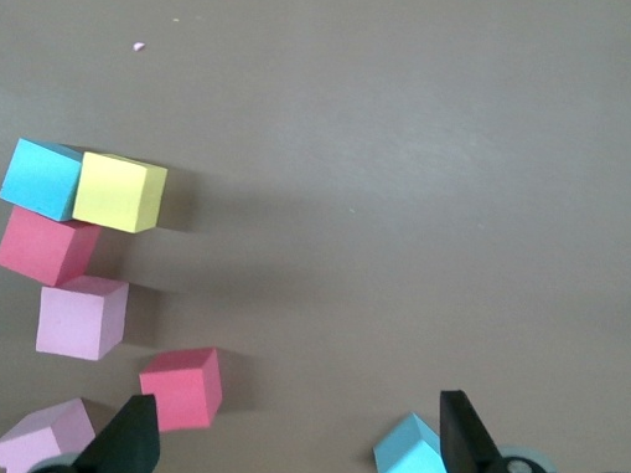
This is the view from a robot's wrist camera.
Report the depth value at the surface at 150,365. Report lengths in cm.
48.5

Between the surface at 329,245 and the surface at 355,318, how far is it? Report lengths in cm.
8.3

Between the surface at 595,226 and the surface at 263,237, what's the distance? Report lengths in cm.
35.1

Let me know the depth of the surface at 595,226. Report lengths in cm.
49.5

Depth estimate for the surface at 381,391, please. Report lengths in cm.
52.2

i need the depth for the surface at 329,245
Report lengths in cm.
50.3

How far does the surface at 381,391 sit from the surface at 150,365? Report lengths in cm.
24.1

